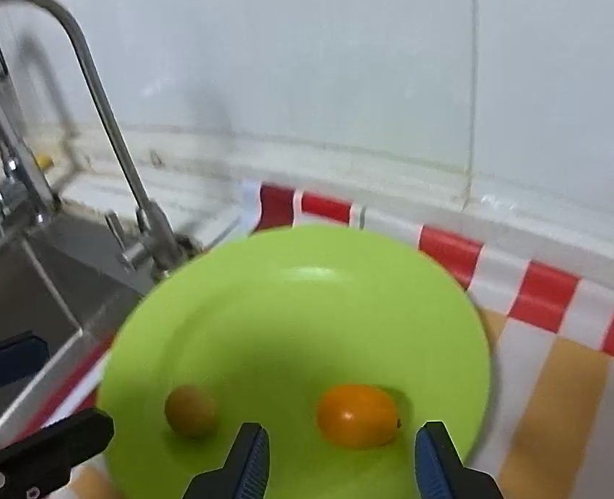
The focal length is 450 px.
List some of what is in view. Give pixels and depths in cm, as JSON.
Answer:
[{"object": "lime-green plate", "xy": [261, 309], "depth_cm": 27.8}, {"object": "orange kumquat", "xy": [358, 415], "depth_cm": 18.3}, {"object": "small brownish-yellow fruit", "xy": [191, 409], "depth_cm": 20.8}]

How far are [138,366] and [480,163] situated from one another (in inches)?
9.40

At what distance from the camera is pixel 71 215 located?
0.483 metres

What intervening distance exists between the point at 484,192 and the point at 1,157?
0.514 metres

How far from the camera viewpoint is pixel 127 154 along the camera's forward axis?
0.990ft

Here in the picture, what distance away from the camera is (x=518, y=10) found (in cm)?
18.6

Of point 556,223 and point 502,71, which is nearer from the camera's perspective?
point 502,71

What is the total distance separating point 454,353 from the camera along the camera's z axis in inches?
8.51

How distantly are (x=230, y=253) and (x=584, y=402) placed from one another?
24.1 cm

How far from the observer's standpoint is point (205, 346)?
10.38 inches

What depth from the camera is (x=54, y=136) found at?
21.90 inches

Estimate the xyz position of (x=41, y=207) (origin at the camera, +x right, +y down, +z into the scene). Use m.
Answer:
(-0.332, -0.063, 0.491)

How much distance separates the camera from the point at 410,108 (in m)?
0.261

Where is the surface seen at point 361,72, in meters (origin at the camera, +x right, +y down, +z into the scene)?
(0.032, -0.112, 0.265)

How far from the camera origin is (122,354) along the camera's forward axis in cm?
25.3

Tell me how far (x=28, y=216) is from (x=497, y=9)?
1.796 feet

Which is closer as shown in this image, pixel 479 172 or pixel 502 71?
pixel 502 71
